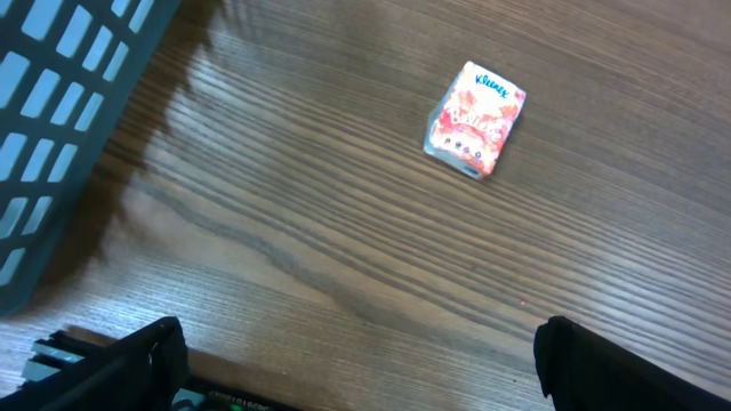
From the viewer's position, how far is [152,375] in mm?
82

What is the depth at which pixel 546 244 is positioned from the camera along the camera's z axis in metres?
0.309

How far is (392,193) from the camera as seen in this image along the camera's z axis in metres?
0.299

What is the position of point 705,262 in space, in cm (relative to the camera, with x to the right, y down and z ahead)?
(29.5, 4.8, 32.1)

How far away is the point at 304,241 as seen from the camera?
29.3 cm

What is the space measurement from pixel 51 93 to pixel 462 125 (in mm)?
252

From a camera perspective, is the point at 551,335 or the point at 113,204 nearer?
the point at 551,335

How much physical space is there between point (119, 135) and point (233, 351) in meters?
0.189

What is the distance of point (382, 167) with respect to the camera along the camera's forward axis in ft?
0.981

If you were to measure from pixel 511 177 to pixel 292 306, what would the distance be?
206mm

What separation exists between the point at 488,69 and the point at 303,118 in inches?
6.23

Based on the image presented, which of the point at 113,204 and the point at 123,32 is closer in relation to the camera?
the point at 123,32

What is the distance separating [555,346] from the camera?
0.297 ft

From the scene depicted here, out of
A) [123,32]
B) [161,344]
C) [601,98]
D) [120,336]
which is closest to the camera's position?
[161,344]

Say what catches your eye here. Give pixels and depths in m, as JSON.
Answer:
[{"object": "basket", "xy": [57, 103], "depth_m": 0.203}, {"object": "tissue pack", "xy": [476, 120], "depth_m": 0.277}]

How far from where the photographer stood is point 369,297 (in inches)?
11.69

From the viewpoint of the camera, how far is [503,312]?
30.5cm

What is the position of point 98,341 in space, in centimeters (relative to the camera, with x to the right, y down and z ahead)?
(-20.6, 10.3, 28.1)
